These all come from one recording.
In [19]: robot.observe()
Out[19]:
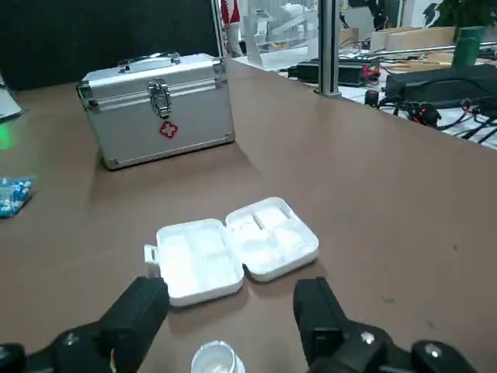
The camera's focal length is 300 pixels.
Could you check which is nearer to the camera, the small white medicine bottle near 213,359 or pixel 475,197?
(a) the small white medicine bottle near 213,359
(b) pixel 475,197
a
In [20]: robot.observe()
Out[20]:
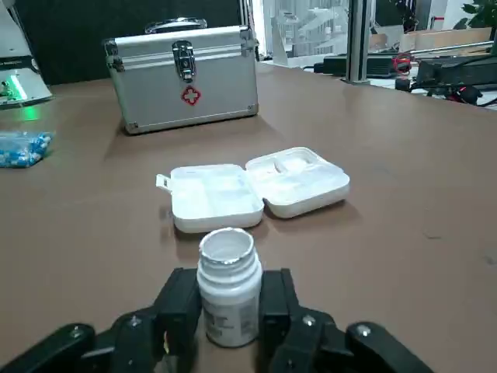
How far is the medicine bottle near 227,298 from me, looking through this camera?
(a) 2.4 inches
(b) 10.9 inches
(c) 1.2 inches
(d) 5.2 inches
d
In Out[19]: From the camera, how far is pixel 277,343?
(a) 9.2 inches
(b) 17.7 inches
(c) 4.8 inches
a
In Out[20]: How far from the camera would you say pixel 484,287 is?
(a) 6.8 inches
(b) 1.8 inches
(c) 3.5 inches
a
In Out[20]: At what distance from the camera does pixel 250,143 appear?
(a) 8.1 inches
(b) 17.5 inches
b
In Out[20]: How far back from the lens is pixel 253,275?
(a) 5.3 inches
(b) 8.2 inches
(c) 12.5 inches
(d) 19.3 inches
a
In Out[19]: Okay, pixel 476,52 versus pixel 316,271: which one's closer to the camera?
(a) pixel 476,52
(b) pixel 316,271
b
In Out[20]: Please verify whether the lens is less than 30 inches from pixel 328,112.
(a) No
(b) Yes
b
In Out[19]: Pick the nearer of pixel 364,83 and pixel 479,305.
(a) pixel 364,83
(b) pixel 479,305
b
